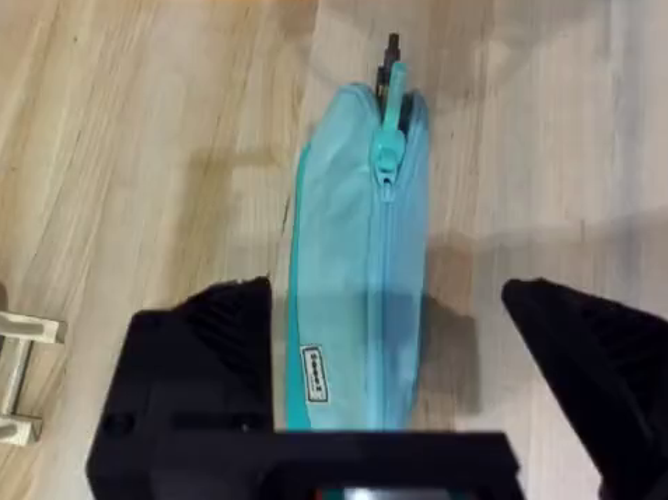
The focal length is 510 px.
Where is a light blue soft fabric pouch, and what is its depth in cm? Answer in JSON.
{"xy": [359, 227], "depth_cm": 28.5}
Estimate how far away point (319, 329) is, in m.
0.302
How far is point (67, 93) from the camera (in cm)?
40.7
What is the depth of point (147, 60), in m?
0.409
